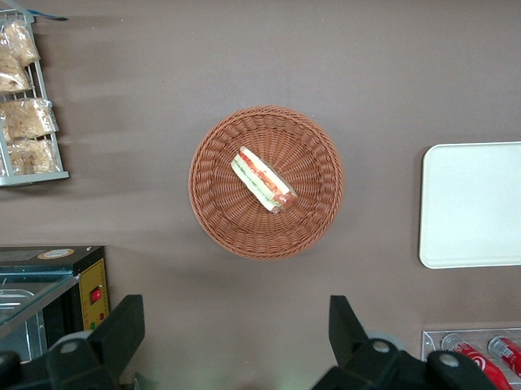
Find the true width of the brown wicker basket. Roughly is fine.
276 millimetres.

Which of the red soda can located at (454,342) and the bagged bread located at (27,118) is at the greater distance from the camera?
The red soda can.

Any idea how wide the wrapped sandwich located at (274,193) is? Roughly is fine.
53 millimetres.

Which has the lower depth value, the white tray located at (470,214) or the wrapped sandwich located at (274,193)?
The wrapped sandwich.

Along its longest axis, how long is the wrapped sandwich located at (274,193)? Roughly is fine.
133 millimetres.

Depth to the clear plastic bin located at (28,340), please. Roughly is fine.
513 millimetres.

